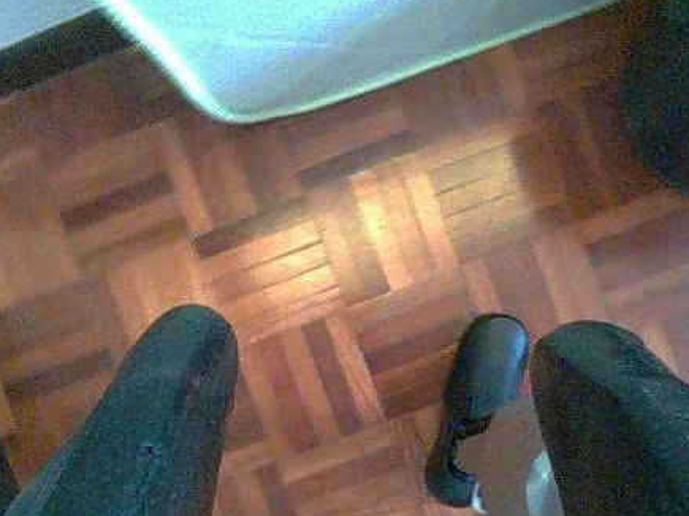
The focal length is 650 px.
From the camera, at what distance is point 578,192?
65.6 cm

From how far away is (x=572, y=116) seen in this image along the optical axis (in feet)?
2.16

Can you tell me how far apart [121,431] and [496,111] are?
2.095 ft

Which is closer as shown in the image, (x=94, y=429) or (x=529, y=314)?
(x=94, y=429)

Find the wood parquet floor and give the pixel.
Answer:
[339,260]

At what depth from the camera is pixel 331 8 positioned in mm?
440

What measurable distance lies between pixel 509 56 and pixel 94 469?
66.5cm

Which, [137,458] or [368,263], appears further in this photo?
[368,263]

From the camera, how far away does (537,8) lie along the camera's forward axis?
59.4 cm

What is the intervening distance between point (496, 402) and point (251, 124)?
372 millimetres

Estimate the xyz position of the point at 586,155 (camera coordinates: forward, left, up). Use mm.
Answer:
(658, -244, 103)

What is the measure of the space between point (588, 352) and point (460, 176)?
58.4 centimetres

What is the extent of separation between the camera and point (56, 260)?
67.7cm

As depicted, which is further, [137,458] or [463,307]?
[463,307]

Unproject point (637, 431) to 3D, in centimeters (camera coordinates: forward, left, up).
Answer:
(7.1, -3.3, -1.9)

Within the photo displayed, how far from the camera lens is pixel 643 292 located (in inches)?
25.34

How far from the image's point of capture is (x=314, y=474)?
65.8 centimetres

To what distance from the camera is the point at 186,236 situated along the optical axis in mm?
670
